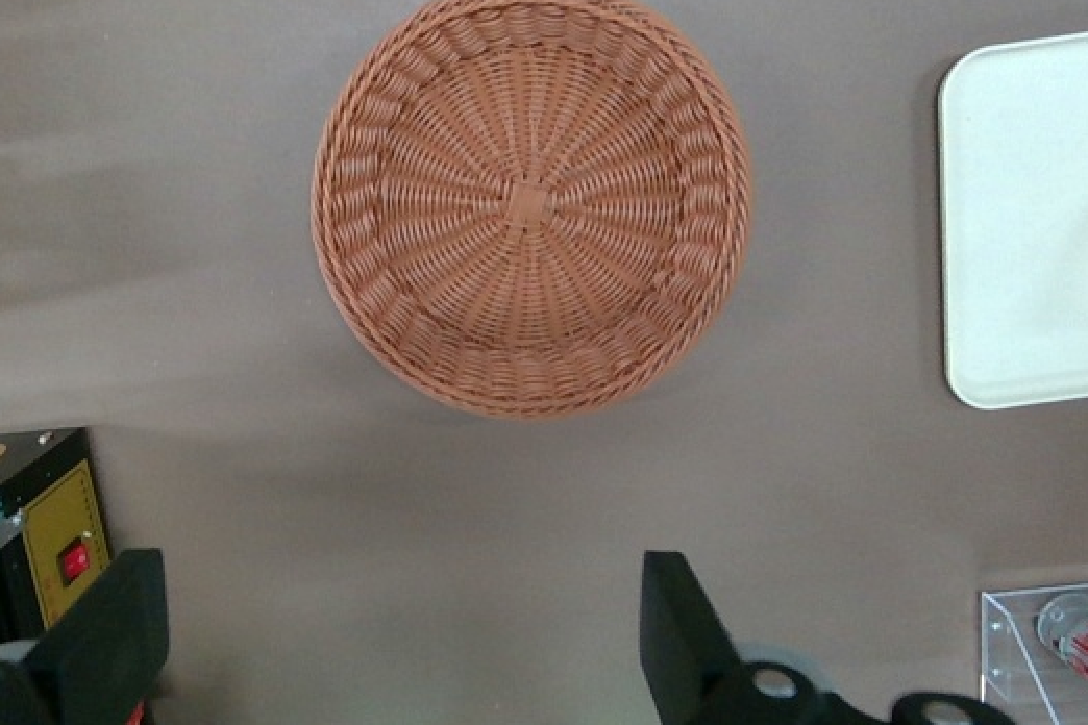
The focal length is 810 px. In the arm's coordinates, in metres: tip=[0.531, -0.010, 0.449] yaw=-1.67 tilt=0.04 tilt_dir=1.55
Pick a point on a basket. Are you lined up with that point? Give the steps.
Basket: at (534, 194)
Spot straight below the gripper: (473, 275)
Error right in the image: about 0.045 m
Error up in the image: about 0.058 m
Image right, in the arm's axes = (cos(yaw), sin(yaw)) = (cos(-1.67), sin(-1.67)) = (-0.099, -0.995)
Image up, in the arm's axes = (-sin(yaw), cos(yaw)) = (0.995, -0.099)
Move = error right * image right + error up * image up = 0.045 * (-0.099, -0.995) + 0.058 * (0.995, -0.099) = (0.053, -0.051) m
New position = tip + move = (0.531, -0.010) + (0.053, -0.051) = (0.584, -0.061) m
Length of the move = sqrt(0.053^2 + (-0.051)^2) = 0.074 m
Lined up (within 0.02 m)? 0.074 >= 0.02, so no
